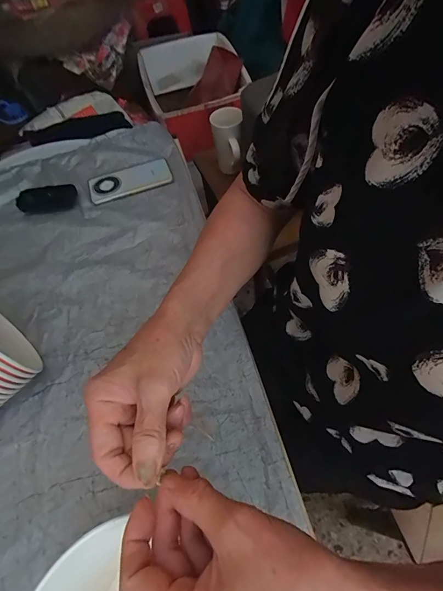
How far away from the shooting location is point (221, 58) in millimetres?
1326

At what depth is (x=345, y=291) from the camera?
268 millimetres

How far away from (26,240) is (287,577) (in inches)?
24.21

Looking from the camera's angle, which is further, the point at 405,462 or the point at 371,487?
the point at 371,487

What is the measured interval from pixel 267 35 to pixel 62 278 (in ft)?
6.048

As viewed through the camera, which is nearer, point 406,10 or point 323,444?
point 406,10

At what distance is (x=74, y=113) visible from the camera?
3.512ft

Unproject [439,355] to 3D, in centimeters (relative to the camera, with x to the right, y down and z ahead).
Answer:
(13.9, 3.8, 20.9)

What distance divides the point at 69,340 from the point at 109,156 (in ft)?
1.412

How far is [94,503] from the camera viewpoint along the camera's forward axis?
0.365m

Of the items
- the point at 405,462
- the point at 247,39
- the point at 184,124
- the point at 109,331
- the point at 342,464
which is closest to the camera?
the point at 405,462

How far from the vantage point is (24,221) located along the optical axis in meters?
0.610

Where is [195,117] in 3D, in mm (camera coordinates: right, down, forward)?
(-90, -616, 1132)

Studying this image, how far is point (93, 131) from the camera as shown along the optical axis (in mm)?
924

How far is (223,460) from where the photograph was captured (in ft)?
1.237

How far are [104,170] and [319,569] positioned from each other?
71.3 cm

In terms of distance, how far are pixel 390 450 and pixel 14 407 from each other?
45.6 centimetres

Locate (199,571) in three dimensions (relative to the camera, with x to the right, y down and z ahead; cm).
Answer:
(-1.4, 17.0, 20.2)

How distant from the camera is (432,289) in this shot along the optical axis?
203mm

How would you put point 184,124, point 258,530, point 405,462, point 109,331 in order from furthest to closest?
point 184,124 → point 109,331 → point 405,462 → point 258,530

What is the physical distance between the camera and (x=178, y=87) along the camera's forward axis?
1.570 m

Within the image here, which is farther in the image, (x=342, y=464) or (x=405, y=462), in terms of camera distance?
(x=342, y=464)

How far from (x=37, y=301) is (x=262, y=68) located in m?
1.787
